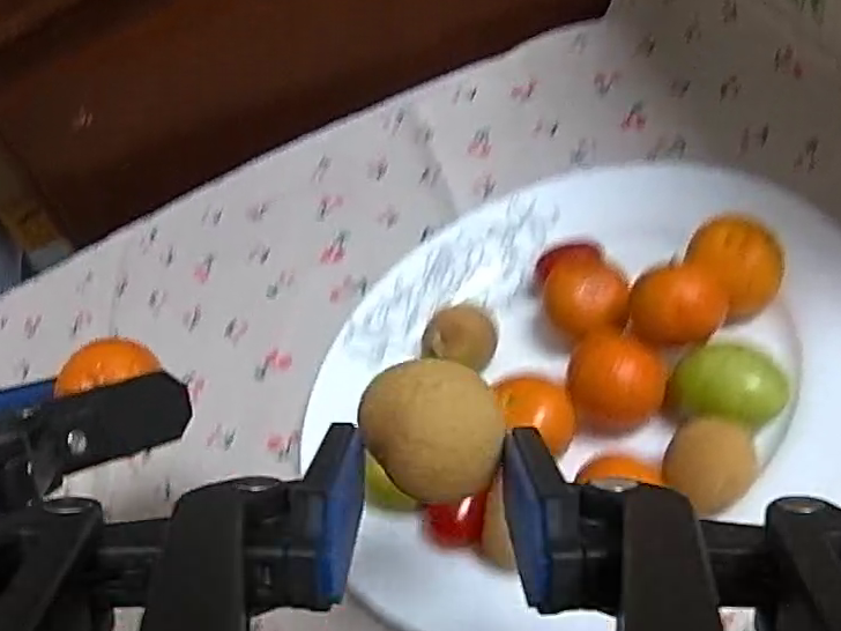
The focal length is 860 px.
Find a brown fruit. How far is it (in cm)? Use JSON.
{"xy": [430, 417], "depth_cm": 14.5}
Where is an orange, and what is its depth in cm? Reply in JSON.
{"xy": [616, 376], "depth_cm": 25.1}
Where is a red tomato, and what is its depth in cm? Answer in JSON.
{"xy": [585, 251], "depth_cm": 30.4}
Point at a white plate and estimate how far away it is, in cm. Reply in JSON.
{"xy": [828, 329], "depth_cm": 25.0}
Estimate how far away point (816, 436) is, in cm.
22.6
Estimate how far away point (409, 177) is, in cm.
41.9
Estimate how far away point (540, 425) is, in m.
0.25
